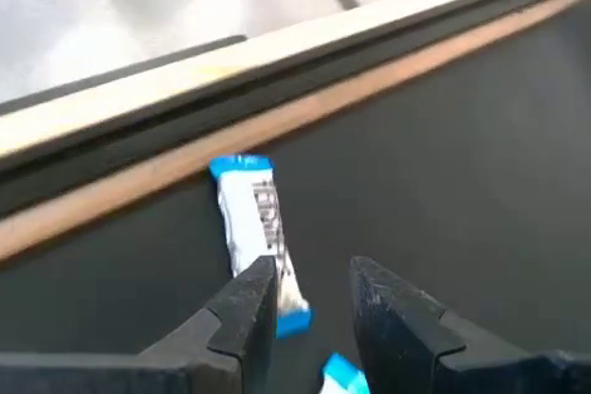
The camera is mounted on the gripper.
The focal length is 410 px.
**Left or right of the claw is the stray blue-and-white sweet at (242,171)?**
left

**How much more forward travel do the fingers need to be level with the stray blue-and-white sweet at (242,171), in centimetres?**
10 centimeters

